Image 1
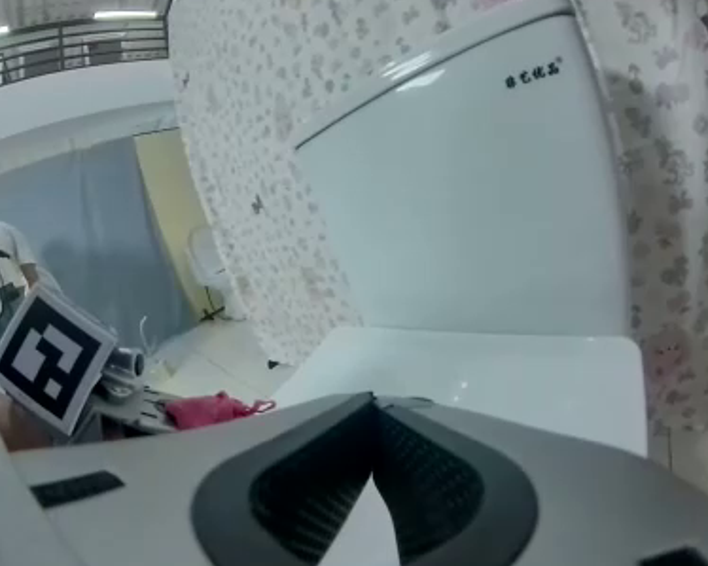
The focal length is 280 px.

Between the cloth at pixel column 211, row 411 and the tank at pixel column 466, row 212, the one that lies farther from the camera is the tank.
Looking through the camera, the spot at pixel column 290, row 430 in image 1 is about 83 mm away.
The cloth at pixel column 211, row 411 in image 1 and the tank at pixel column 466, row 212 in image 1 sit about 275 mm from each other.
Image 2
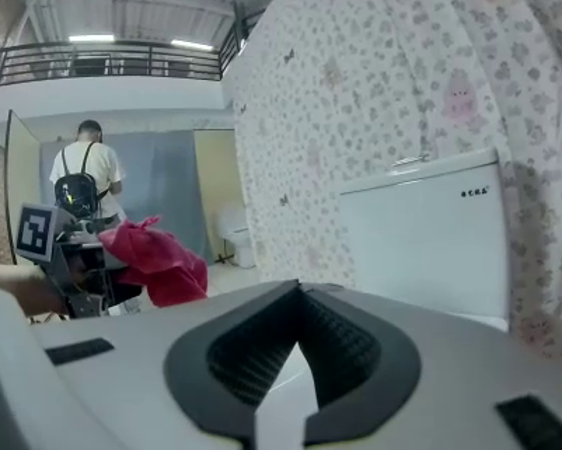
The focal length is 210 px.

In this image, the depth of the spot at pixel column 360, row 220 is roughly 487 mm.
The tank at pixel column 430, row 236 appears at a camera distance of 358 mm.
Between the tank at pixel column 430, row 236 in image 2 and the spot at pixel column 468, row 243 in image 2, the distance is 73 mm.
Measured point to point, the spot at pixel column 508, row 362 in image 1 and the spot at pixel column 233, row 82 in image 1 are 1036 mm apart.
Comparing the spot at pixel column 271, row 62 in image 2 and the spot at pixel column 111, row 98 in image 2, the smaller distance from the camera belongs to the spot at pixel column 271, row 62 in image 2.
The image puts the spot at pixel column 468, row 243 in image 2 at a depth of 303 mm.
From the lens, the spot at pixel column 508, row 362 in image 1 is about 220 mm away.
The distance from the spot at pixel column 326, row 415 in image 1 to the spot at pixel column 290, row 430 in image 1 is 15 mm.
